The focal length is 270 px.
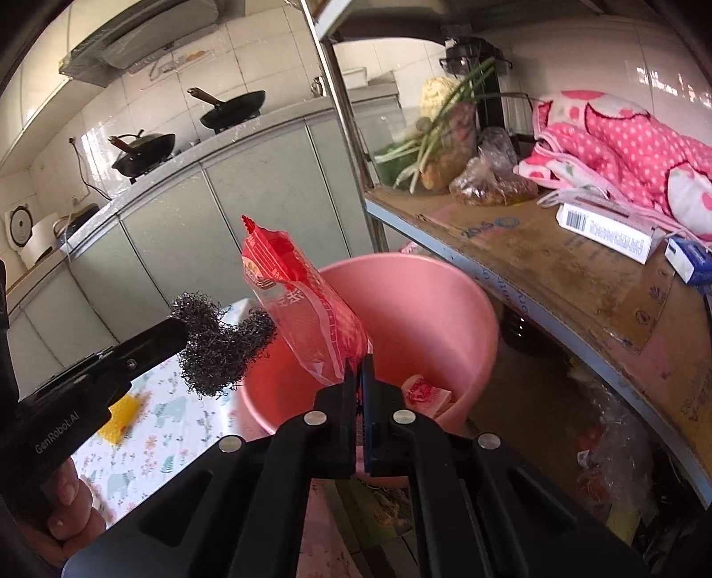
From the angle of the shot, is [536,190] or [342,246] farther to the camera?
[342,246]

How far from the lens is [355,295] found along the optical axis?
1.083 feet

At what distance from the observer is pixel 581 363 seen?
0.577ft

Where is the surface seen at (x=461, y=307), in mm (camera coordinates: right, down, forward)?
(102, 14, 256)

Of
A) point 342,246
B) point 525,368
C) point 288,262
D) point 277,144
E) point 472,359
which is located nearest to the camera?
point 288,262

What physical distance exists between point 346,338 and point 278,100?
5.051 ft

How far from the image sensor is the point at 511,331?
0.559m

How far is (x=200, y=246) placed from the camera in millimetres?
897

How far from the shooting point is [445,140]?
36.1cm

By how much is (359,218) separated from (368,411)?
1044 millimetres

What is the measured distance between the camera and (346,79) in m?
0.760

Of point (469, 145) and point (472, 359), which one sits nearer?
point (472, 359)

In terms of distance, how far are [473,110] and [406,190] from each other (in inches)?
7.34

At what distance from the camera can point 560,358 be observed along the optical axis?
18.02 inches

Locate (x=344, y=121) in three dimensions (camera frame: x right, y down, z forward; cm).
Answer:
(-2.4, -33.9, 46.2)

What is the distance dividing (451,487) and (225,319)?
0.358 meters

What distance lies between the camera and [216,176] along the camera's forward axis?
802mm
